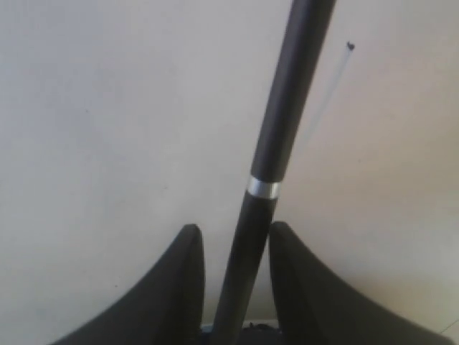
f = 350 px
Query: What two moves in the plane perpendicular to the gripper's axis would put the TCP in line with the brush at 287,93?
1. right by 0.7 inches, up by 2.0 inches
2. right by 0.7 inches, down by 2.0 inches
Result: 1
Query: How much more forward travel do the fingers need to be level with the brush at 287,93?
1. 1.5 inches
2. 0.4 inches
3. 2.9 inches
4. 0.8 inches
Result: 4
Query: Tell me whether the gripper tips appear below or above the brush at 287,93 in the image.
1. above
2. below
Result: 2
